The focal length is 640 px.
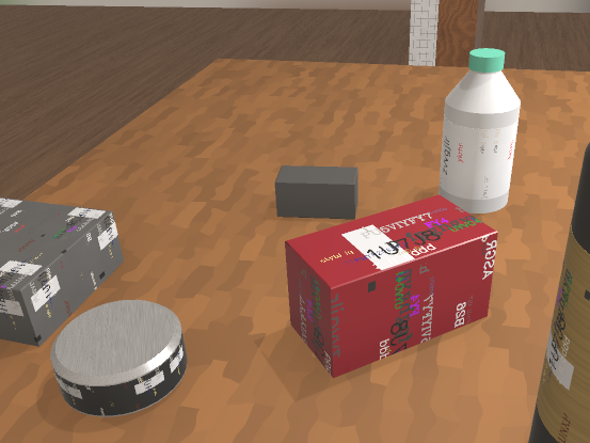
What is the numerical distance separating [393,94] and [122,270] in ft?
1.680

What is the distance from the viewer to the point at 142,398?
1.313 feet

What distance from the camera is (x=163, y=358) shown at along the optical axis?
1.324 ft

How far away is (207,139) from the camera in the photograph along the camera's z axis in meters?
0.802

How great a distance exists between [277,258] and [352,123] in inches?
12.75

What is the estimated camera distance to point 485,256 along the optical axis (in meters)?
0.440

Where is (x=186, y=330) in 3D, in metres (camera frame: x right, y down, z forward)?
(-0.081, 0.081, 0.477)

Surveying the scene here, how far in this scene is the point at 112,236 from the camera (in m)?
0.543

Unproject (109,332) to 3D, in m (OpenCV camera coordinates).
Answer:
(-0.123, 0.074, 0.424)

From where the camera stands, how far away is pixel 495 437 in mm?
374

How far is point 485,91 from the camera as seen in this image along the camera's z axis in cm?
55.8

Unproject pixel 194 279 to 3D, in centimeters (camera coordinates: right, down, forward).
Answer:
(-8.4, 4.8, 53.5)

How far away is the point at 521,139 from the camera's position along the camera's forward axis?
75.1 cm

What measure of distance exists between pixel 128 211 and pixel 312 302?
0.293 m

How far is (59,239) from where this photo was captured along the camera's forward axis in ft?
1.646
